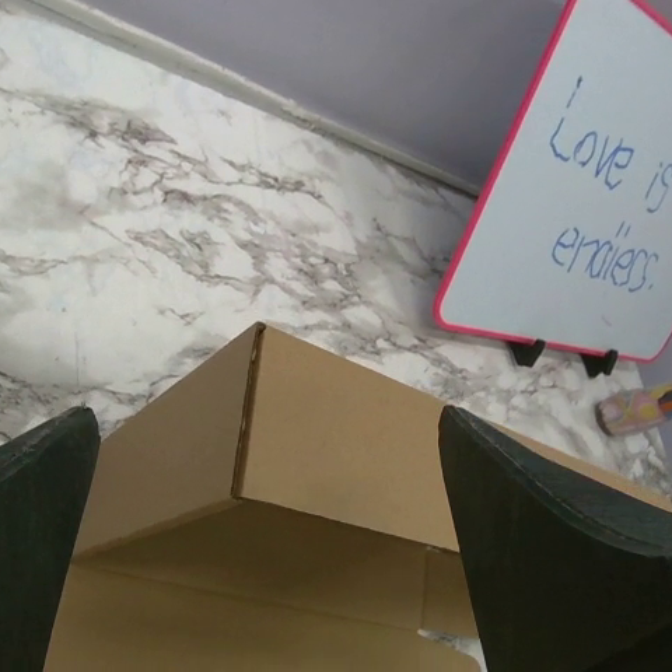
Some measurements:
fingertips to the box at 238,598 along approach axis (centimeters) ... 3.3
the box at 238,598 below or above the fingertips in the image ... below
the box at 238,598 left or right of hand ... left
